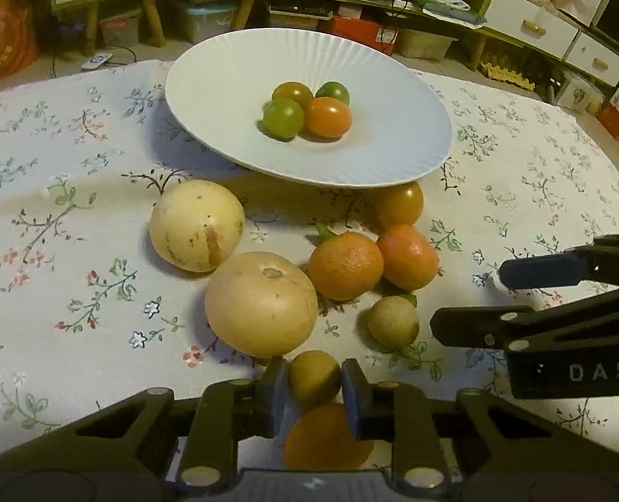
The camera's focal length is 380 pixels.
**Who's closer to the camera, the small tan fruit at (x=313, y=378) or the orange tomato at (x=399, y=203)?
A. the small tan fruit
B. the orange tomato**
A. the small tan fruit

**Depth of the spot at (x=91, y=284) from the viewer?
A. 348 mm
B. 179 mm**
B. 179 mm

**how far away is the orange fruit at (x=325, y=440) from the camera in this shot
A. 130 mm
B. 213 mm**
A. 130 mm

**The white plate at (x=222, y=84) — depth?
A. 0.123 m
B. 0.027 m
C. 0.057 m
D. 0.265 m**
D. 0.265 m

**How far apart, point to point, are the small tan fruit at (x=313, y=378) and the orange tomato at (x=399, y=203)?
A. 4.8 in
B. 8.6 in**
A. 4.8 in

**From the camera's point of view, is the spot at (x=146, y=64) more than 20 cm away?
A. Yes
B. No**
A. Yes

